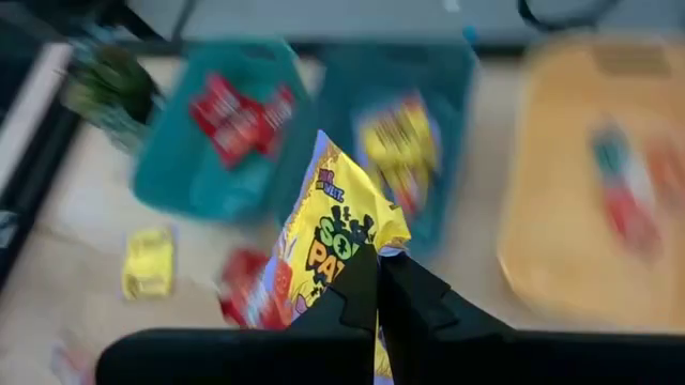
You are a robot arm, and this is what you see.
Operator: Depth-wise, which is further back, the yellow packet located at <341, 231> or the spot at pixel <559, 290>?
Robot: Farther: the spot at pixel <559, 290>
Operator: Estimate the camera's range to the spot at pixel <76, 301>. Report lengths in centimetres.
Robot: Close to 43.1 centimetres.
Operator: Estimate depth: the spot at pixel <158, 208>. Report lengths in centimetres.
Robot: Approximately 35.0 centimetres.
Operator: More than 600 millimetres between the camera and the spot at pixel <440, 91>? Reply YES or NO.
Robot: NO.
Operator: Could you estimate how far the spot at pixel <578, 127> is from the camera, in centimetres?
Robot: Somewhere near 31.9 centimetres.
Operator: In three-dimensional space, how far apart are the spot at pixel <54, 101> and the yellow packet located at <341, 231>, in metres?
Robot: Close to 0.644 metres.
